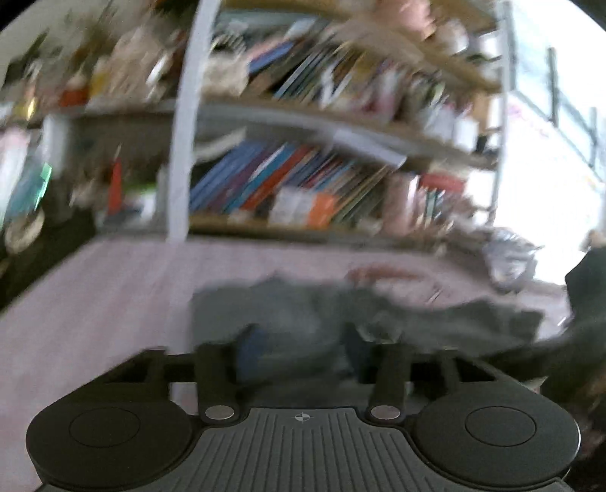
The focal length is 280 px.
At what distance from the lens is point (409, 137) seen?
68.1 centimetres

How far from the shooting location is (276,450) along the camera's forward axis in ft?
0.157

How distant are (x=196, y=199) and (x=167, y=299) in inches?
14.48

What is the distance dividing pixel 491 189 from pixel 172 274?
0.955m

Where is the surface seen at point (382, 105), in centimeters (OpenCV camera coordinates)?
(20.4, -40.4, 63.2)

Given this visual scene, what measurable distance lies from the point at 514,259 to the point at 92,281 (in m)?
0.910

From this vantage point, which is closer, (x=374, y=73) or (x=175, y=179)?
(x=175, y=179)

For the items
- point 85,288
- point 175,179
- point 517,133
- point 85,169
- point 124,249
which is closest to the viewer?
point 85,288

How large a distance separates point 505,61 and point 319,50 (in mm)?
682

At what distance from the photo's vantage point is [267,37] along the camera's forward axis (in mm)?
506

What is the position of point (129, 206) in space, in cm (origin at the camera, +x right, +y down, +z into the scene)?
(-40.4, -12.6, 55.7)

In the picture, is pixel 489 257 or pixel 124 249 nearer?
pixel 124 249

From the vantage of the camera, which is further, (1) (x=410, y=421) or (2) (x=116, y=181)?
(2) (x=116, y=181)

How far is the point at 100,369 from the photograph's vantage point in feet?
0.597

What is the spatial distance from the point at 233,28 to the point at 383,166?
51.3 centimetres

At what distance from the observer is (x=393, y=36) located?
0.485 m

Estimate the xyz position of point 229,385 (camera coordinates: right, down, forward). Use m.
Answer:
(-0.020, 0.033, 0.069)

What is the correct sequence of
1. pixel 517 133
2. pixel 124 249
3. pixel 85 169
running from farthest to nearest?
pixel 517 133 > pixel 85 169 > pixel 124 249

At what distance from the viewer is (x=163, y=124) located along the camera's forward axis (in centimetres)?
70.0

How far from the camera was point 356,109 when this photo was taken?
0.651 meters

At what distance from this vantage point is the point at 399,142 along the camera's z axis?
755 mm

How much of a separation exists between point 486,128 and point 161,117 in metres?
1.053

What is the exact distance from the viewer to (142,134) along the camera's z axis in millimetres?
692
